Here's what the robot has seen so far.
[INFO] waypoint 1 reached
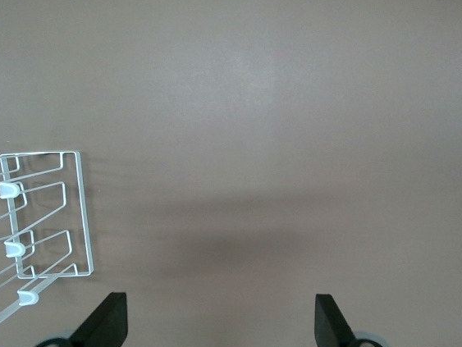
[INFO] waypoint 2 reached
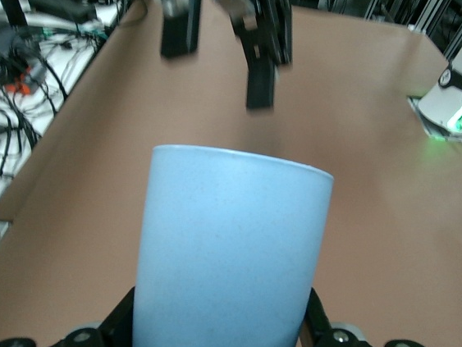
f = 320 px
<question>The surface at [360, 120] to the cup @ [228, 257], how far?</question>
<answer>Approximately 80.9 cm.</answer>
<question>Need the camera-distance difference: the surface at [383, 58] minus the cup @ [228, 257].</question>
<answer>Approximately 98.7 cm.</answer>
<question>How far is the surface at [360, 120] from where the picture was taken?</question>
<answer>Approximately 85.2 cm.</answer>
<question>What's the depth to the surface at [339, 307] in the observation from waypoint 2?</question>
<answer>Approximately 49.2 cm.</answer>
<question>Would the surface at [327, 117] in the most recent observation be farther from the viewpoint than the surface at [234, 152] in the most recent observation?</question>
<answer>Yes.</answer>
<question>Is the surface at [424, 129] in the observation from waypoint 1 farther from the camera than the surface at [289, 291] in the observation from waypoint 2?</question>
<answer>Yes.</answer>
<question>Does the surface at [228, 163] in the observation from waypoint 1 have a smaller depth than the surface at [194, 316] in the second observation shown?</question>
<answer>No.</answer>
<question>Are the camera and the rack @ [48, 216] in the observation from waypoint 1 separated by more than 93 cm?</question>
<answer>No.</answer>
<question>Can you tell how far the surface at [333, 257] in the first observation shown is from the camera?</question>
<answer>Approximately 57.5 cm.</answer>
